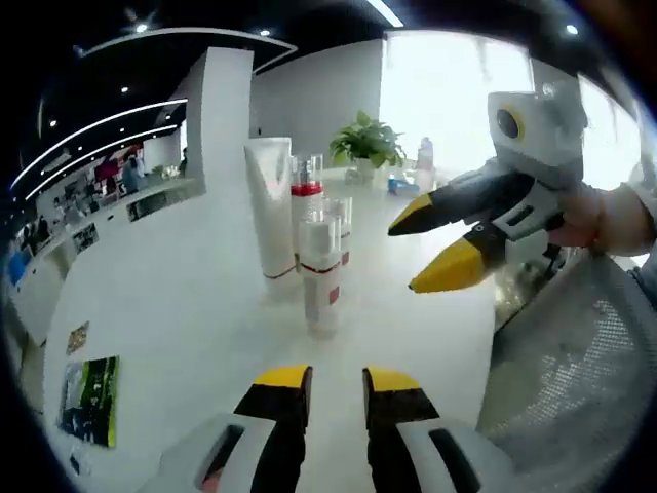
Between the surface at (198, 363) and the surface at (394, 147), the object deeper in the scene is the surface at (394, 147).
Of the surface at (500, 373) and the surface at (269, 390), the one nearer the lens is the surface at (269, 390).
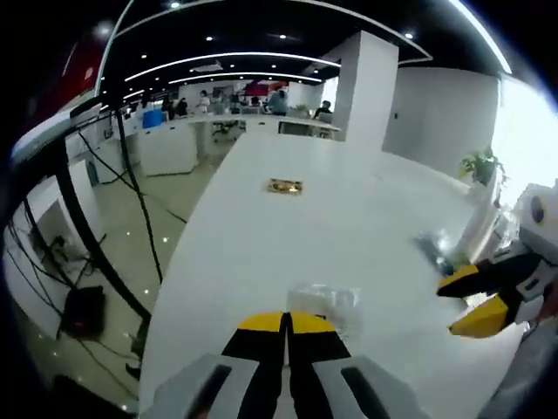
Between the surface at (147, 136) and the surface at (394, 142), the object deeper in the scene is the surface at (394, 142).
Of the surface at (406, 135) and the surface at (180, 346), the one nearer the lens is the surface at (180, 346).
